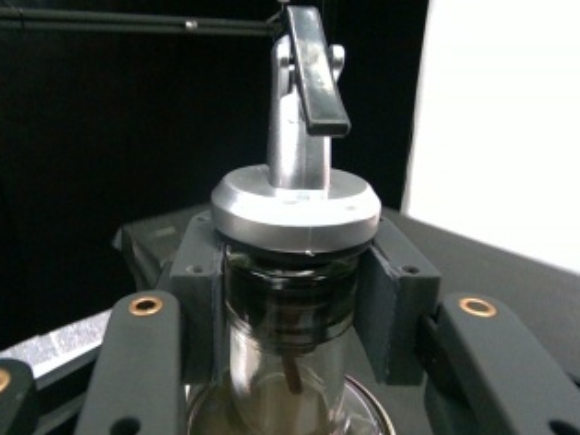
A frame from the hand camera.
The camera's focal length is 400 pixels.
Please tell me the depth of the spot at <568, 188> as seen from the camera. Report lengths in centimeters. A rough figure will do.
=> 147 cm.
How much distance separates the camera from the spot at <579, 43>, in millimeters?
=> 1331 mm.
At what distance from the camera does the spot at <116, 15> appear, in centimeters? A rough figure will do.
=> 97 cm.
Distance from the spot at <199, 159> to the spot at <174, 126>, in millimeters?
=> 151 mm.
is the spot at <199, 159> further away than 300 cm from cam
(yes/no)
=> No.
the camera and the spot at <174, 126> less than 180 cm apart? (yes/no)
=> Yes.
